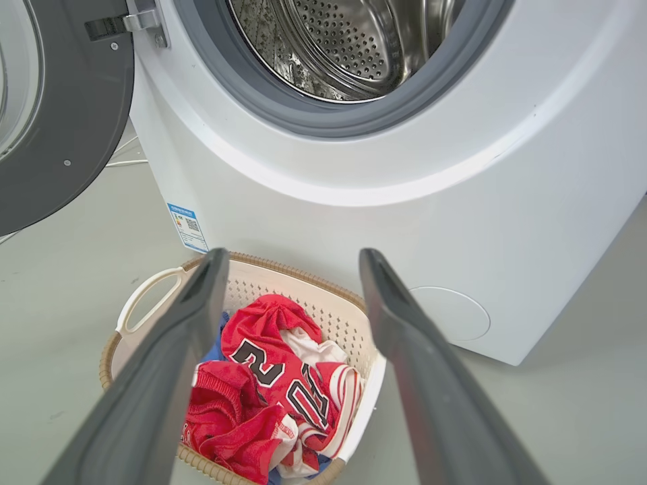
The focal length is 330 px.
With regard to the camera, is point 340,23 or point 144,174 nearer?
point 340,23

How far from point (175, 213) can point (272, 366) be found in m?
0.354

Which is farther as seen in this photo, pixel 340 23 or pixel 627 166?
pixel 340 23

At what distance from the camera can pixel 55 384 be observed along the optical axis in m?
0.480

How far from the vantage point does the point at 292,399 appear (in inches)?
14.97

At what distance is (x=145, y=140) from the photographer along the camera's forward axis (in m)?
0.496

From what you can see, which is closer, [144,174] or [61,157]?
[61,157]

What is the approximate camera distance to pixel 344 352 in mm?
472

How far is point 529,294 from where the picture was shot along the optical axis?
390mm

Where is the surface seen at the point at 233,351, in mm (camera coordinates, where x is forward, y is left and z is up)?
(438, 122, -148)

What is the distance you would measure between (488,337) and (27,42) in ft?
2.063

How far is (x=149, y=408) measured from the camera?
59 millimetres

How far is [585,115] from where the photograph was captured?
26.1cm

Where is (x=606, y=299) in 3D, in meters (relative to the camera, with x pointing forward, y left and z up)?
(0.595, -0.475, -0.096)

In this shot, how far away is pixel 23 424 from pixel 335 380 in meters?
0.471

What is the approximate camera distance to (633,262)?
655 mm
